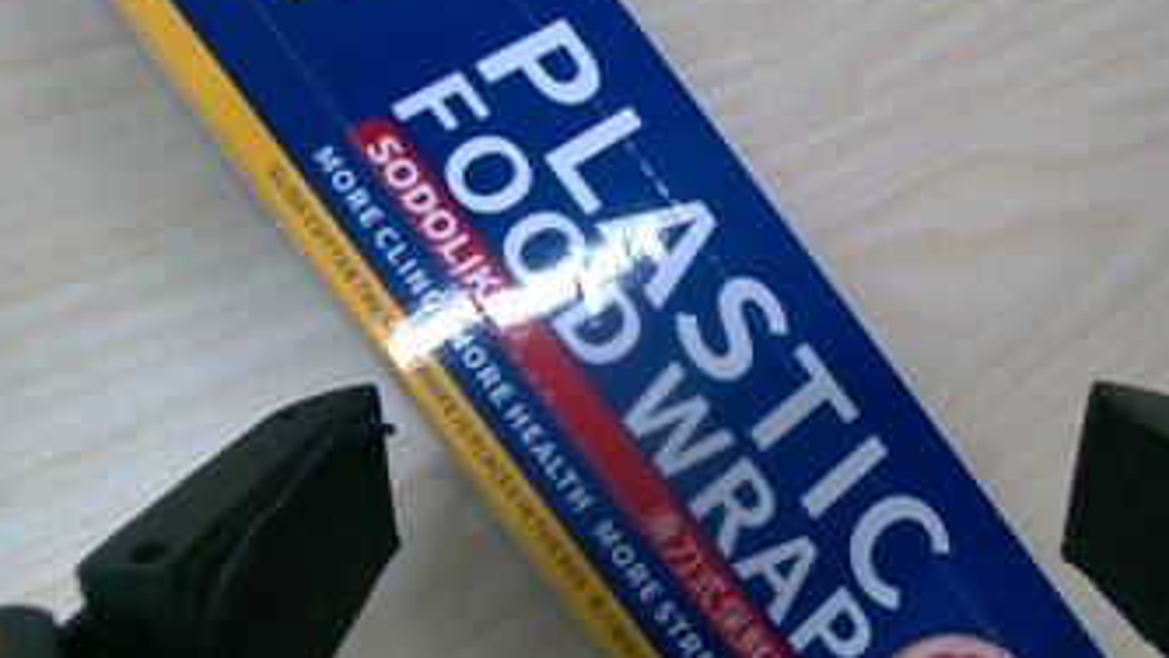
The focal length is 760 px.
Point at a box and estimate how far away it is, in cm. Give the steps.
Location: (470, 141)
Edges: (470, 478), (793, 238)
Span in pixels = √((793 - 470)² + (478 - 238)²) = 402 px
Physical span ≈ 4.9 cm
Depth = focal length · physical span / span in pixels = 760 · 4.9 / 402 = 9.3 cm
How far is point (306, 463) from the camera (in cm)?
7.5
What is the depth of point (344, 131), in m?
0.086
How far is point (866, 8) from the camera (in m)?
0.164
